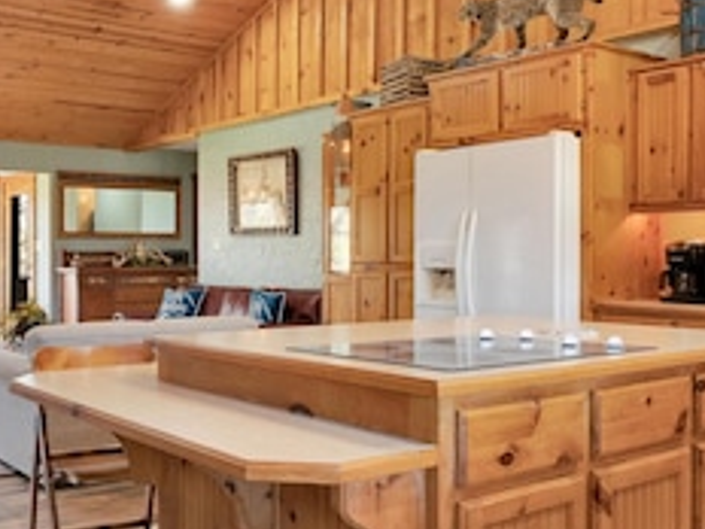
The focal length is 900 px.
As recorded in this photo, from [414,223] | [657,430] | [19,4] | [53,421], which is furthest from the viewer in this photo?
[19,4]

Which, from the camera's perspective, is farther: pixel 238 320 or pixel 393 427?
pixel 238 320

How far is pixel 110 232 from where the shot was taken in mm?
10424

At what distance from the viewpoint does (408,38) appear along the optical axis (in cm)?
699

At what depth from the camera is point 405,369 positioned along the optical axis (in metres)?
1.95

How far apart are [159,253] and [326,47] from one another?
147 inches

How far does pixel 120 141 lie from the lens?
10.0m

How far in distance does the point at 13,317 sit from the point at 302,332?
4.52 metres

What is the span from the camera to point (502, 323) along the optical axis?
321cm

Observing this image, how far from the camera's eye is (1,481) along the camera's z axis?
4.39 metres

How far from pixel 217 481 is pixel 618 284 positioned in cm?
309

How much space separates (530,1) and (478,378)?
3.84 meters

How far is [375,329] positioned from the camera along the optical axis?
115 inches

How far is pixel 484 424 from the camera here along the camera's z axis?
1946mm

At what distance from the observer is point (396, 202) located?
605 cm

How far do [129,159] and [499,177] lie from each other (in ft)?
21.2

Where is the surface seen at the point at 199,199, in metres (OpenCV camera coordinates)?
(-1.74, -0.73, 9.90)

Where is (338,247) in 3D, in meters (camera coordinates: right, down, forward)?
(-0.14, -0.13, 6.93)

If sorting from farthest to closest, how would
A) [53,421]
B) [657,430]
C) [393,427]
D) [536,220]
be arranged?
[536,220], [53,421], [657,430], [393,427]

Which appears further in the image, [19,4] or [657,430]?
[19,4]

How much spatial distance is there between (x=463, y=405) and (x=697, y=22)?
3.67m

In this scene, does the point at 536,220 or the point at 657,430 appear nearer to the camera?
the point at 657,430

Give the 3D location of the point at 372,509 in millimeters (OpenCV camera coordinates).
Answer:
(30, 476, 1767)
